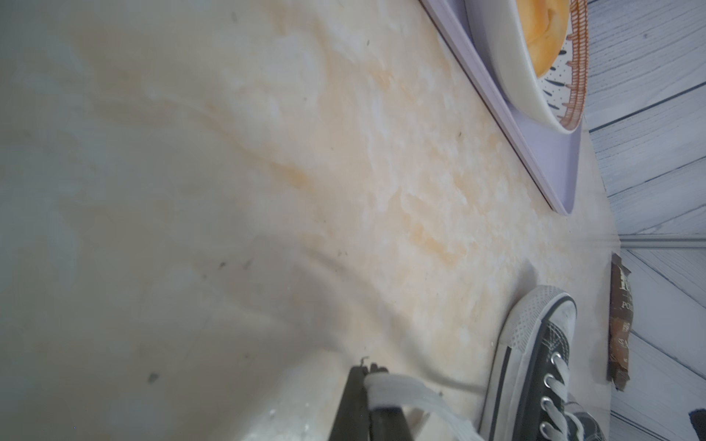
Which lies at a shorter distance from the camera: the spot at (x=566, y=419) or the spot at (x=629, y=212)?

spot at (x=566, y=419)

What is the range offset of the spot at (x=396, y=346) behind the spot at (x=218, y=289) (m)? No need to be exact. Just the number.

0.05

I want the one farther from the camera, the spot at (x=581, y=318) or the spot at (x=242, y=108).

spot at (x=581, y=318)

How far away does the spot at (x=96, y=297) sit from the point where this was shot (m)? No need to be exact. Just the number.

0.06

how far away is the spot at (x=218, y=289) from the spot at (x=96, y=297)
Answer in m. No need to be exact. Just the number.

0.03

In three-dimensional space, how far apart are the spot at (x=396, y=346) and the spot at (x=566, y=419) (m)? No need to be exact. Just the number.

0.17

